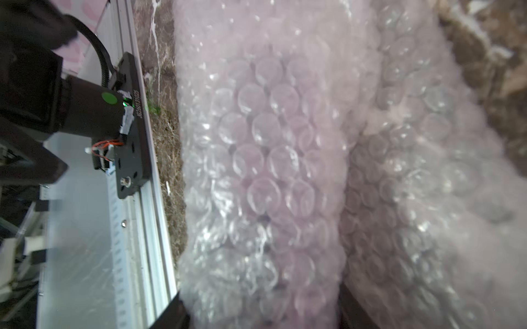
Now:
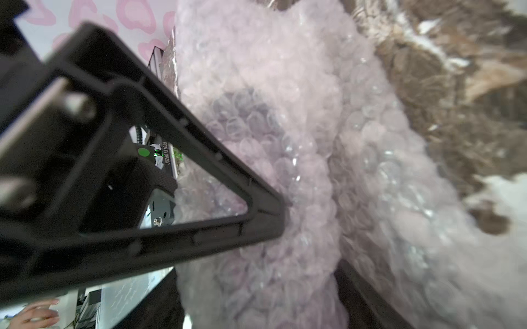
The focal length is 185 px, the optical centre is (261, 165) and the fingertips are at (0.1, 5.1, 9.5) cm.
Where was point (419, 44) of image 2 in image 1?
[465, 25]
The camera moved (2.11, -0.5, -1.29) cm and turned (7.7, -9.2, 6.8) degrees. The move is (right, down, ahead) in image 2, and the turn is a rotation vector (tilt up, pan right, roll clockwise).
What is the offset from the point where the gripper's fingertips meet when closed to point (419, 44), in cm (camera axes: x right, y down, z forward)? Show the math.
Same point in image 1: (465, 25)
Lens distortion: small
With the camera's turn undone = (465, 25) rotated by (-7.7, 9.2, -6.8) degrees = (496, 12)
Shift in x = 496 - 419 = 77 px
Pixels from centre = 496 - 261 = 235 px
Depth = (focal length × move right - pixels from centre × move ahead) / shift = (185 × 2.11 - 235 × (-1.29)) / 77 = (390.35 - (-303.15)) / 77 = 693.5 / 77 = 9.0 cm
Right of the camera ≈ 7.7 cm
Down from the camera ≈ -5.5 cm
Offset = (right, down, depth) - fingertips = (7.7, -5.5, 9.0) - (0.1, 5.1, 9.5) = (7.6, -10.6, -0.5) cm
Between the fingers? no
